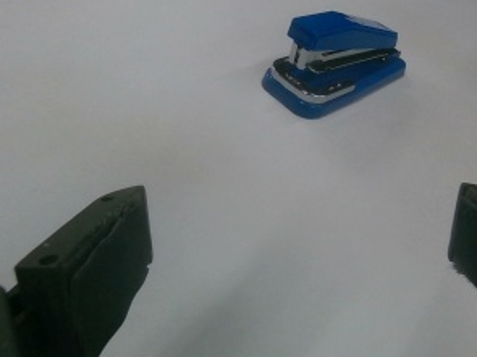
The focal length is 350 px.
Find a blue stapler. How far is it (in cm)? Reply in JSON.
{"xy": [341, 62], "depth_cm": 25.9}
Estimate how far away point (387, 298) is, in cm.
16.6
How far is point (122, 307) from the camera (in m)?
0.077
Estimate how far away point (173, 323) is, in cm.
14.3
